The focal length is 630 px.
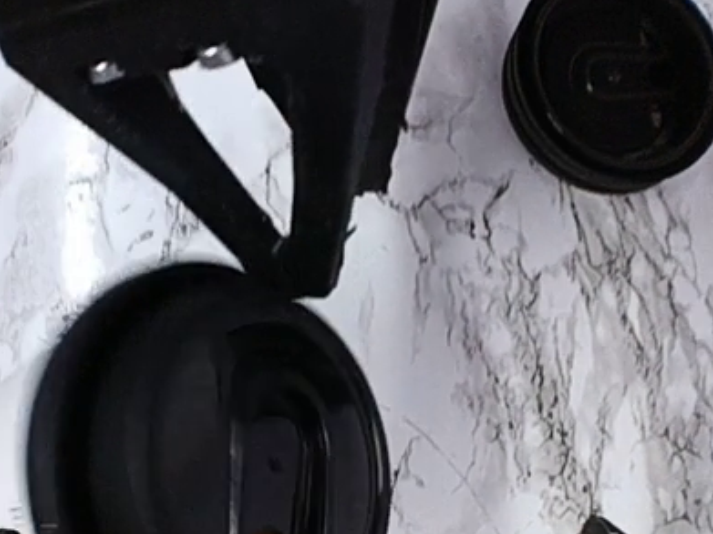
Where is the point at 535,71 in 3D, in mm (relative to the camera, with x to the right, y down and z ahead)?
(68, -72, 223)

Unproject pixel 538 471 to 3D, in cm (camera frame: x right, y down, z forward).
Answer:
(7.5, 8.3, 24.1)

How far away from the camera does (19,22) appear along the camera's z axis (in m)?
0.082

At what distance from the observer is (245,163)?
0.250 metres

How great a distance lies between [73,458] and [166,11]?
72mm

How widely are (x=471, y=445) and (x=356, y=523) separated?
0.119 m

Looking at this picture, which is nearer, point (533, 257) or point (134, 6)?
point (134, 6)

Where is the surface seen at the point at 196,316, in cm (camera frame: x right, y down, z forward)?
(-3.0, 0.9, 11.6)

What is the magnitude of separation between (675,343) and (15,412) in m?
0.281

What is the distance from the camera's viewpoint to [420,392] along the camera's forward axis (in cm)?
24.2

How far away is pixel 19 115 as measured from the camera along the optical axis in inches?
9.68

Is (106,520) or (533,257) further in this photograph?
(533,257)

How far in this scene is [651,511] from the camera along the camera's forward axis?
242mm

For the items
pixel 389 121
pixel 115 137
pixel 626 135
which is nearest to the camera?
pixel 115 137

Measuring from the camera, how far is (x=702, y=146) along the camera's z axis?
21.7cm

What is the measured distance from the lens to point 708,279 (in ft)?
0.851

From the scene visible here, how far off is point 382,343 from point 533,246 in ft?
0.245

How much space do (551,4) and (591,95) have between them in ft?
0.130

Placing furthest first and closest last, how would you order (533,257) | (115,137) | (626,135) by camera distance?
(533,257) → (626,135) → (115,137)

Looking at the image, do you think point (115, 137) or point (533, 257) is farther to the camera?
point (533, 257)

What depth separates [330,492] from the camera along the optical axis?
130mm

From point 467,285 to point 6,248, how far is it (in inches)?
7.59

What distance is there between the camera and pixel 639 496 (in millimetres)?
242
